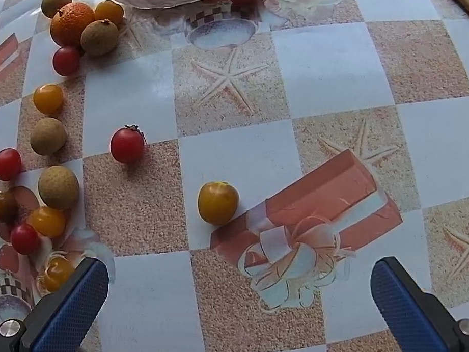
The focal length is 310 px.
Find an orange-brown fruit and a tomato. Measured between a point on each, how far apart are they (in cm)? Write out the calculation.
Orange-brown fruit: at (72, 18), depth ~ 17.8 cm
Tomato: at (128, 142), depth ~ 16.5 cm
Difference across the image ~ 10.8 cm
Depth difference = 17.8 - 16.5 = 1.3 cm
Distance = sqrt(difference across the image**2 + depth difference**2) = sqrt(10.8**2 + 1.3**2) = 10.9 cm
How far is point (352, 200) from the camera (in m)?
0.161
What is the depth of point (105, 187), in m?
0.178
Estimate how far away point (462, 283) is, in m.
0.141
